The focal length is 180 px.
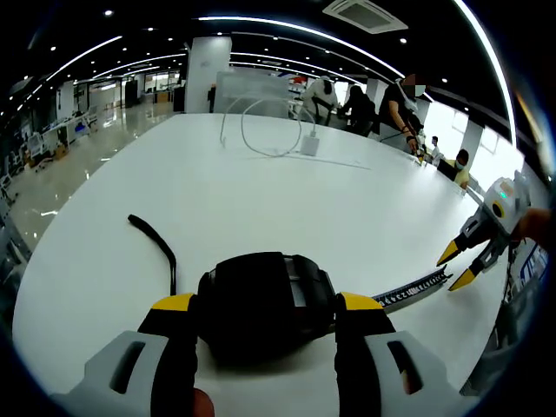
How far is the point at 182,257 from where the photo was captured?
0.178 meters

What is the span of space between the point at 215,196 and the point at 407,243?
1.096 feet

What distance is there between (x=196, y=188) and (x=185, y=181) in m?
0.034

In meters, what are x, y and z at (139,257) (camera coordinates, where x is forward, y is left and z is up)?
(0.162, 0.151, -0.051)

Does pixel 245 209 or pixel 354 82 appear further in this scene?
pixel 354 82

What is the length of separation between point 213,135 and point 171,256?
471 mm

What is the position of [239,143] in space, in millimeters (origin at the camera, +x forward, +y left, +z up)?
(490, 98, 192)

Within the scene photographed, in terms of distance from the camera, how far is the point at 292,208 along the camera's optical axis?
28.0 cm

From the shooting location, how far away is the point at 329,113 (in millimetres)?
2400

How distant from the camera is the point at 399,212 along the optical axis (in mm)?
340

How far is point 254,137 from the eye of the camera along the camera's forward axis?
0.558 meters

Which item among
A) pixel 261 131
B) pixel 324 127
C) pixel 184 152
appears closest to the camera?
pixel 184 152

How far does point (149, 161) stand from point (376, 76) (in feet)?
21.980

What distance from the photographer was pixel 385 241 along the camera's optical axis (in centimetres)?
25.4

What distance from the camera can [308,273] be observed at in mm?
89

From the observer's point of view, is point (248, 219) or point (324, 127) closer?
point (248, 219)

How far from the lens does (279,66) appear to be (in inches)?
194.60

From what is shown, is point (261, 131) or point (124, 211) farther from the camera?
point (261, 131)

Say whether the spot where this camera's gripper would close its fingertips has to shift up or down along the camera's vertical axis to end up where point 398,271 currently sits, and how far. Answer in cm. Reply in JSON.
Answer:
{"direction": "down", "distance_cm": 2.5}

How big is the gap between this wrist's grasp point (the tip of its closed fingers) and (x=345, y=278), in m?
0.110

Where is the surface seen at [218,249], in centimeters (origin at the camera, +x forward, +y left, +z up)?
(19.7, 6.2, -4.3)

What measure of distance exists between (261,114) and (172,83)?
5189mm

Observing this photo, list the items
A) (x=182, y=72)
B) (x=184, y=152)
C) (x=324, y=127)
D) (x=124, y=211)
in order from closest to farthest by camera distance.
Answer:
(x=124, y=211) < (x=184, y=152) < (x=324, y=127) < (x=182, y=72)

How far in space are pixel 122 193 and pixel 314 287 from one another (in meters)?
0.331

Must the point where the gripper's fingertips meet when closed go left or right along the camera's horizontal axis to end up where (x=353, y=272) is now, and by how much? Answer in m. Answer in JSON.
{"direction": "right", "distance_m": 0.092}

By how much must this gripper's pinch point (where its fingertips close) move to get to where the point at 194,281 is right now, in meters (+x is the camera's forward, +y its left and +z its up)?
(0.044, 0.082, -0.010)

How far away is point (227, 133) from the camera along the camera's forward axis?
0.565 meters
